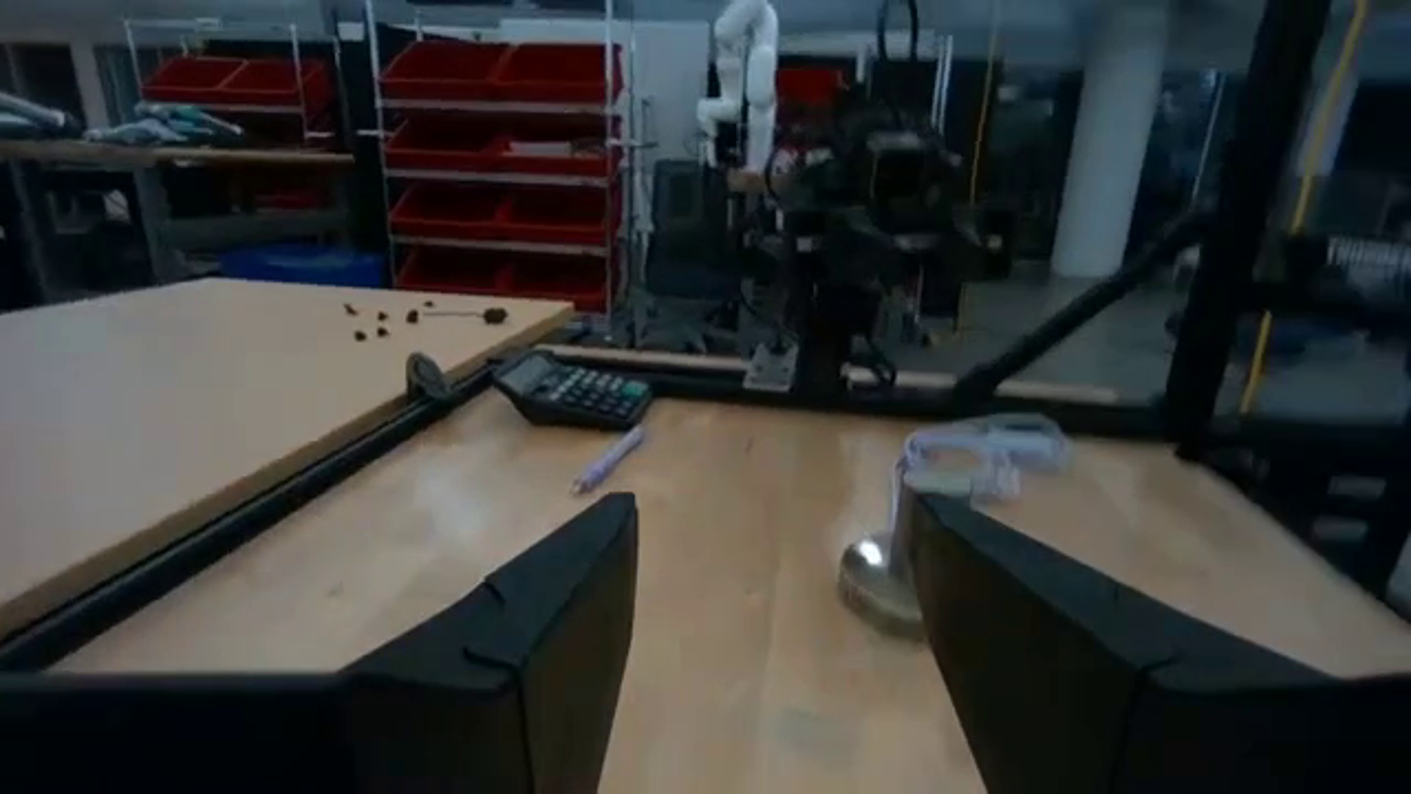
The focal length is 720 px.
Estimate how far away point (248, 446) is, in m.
0.588
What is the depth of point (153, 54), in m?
3.827
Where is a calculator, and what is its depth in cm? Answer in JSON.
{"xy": [561, 393], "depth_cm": 69.8}
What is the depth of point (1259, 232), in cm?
61.9
